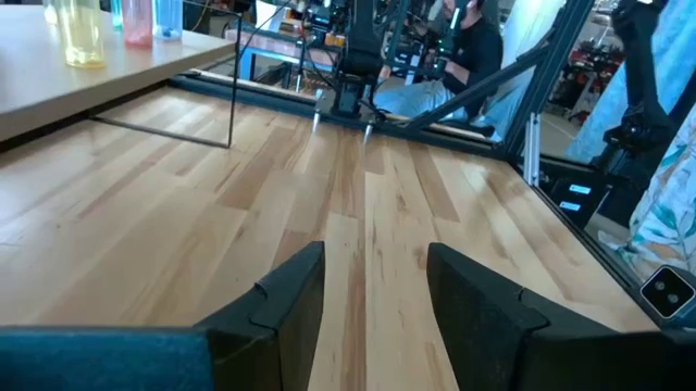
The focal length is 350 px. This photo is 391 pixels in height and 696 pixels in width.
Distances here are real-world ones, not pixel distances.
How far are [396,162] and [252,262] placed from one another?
0.358 metres

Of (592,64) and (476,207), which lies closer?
(476,207)

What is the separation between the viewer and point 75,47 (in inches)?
8.82

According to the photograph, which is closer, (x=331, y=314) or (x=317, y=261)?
(x=317, y=261)

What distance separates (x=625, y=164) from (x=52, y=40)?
3.175 ft

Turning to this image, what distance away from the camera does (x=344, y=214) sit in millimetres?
429

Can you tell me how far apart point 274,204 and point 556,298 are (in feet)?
1.075

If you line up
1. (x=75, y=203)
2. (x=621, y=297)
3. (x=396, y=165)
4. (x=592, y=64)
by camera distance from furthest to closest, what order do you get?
(x=592, y=64)
(x=396, y=165)
(x=621, y=297)
(x=75, y=203)

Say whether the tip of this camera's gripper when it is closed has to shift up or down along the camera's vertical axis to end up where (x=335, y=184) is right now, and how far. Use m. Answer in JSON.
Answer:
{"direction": "up", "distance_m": 0.039}

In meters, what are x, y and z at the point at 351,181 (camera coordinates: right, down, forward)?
(0.002, -0.024, 0.511)

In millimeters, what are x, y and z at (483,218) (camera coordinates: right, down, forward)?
(188, 29, 497)

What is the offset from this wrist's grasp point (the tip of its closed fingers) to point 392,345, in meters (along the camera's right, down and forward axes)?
(0.023, 0.097, 0.167)

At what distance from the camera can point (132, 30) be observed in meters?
0.306

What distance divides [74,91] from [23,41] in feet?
0.377

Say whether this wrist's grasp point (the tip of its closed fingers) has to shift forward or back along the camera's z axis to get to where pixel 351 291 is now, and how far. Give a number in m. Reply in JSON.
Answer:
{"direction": "forward", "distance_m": 0.209}

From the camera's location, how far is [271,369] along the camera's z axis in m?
0.052

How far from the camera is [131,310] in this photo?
25.3 centimetres

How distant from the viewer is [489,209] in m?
0.531

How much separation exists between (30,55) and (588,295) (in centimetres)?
54.3

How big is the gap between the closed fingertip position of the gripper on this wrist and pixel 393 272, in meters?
0.252

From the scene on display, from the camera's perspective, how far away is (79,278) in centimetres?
26.6

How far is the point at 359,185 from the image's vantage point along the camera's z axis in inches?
19.91

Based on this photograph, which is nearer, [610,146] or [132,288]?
[132,288]

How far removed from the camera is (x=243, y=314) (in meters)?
0.062

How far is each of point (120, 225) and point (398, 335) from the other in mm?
271

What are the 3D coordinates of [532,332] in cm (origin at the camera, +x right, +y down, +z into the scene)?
(3.0, 2.2, 5.8)

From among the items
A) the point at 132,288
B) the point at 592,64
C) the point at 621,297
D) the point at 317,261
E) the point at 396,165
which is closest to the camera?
the point at 317,261
